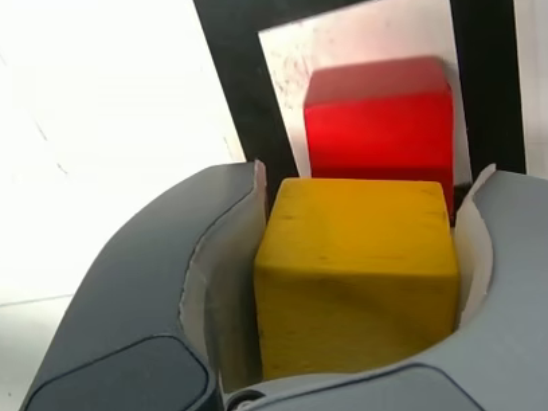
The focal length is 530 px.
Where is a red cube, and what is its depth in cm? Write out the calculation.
Pixel: (378, 132)
Edges: (305, 134), (454, 134)
Size in the image = 454 - 305 = 149 px
True size ≈ 4.0 cm
Distance = focal length × true size / size in the image = 530 × 4.0 / 149 = 14.2 cm
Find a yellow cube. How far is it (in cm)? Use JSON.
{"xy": [356, 274], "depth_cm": 10.4}
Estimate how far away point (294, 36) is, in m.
0.174
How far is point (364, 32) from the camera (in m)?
0.170
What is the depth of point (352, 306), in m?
0.107
